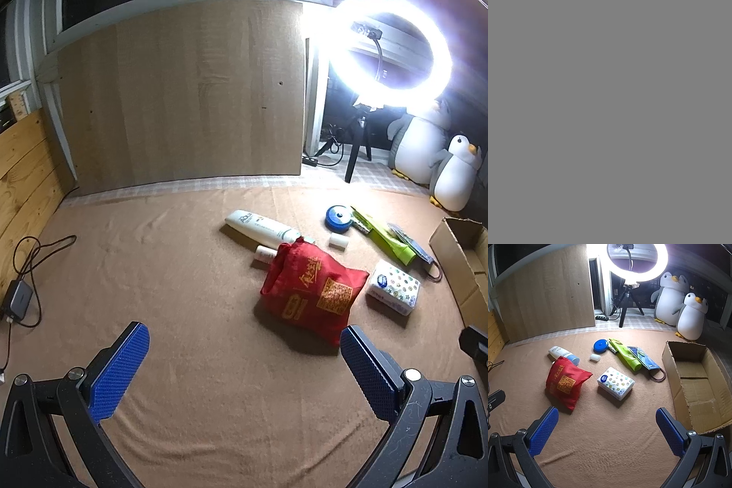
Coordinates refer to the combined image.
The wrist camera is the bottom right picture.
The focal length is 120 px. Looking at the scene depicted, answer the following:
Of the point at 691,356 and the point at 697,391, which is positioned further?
the point at 691,356

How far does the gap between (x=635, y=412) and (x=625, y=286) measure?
477mm

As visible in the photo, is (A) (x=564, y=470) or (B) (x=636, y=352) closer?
(A) (x=564, y=470)

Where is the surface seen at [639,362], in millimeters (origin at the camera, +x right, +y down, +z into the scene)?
(79, -8, 301)

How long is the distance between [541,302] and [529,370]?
319 mm

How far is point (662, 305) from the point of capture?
43.9 centimetres

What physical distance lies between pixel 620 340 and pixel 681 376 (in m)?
0.241

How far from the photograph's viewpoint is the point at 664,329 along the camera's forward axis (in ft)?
1.502

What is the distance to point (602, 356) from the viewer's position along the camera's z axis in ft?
1.186

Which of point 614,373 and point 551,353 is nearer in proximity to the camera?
point 614,373

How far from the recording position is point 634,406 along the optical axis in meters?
0.248

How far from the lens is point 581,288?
1.264 feet

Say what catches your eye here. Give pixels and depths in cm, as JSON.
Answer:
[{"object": "red bag", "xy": [566, 382], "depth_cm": 24.4}, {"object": "box", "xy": [700, 387], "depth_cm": 25.6}]

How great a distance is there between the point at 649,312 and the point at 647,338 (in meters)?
0.247

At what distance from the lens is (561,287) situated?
0.373 meters

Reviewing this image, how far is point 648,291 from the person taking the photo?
0.479 m

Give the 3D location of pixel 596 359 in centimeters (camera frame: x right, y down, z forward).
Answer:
(-4.1, -1.8, 34.4)

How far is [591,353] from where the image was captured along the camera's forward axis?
37.1 centimetres
